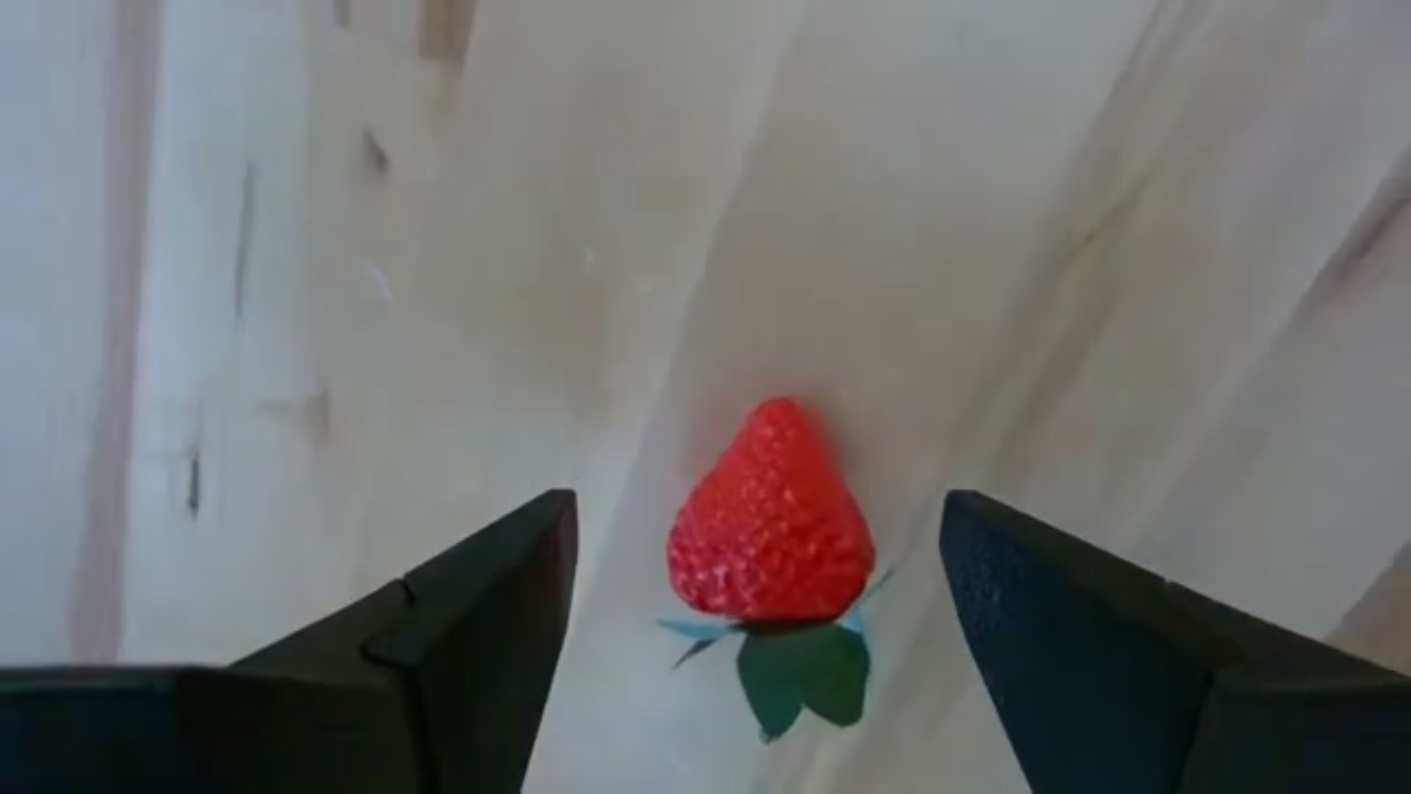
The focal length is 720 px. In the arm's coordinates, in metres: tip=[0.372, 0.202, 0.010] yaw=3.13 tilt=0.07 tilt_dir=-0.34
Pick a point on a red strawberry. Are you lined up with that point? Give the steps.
Red strawberry: at (770, 519)
Where the gripper would land: (777, 528)
Error right in the picture ≈ -0.002 m
Error up in the picture ≈ 0.006 m
Picture right, in the arm's axes = (cos(yaw), sin(yaw)) = (cos(3.13), sin(3.13)) = (-1.000, 0.012)
Picture up, in the arm's axes = (-sin(yaw), cos(yaw)) = (-0.012, -1.000)
Move = error right · picture right + error up · picture up = -0.002 · (-1.000, 0.012) + 0.006 · (-0.012, -1.000) = (0.002, -0.006) m
Goal = tip + move = (0.372, 0.202) + (0.002, -0.006) = (0.374, 0.196) m
Distance to move = √(0.002² + (-0.006)²) = 0.006 m
Lined up (within 0.02 m)? 0.006 < 0.02, so yes
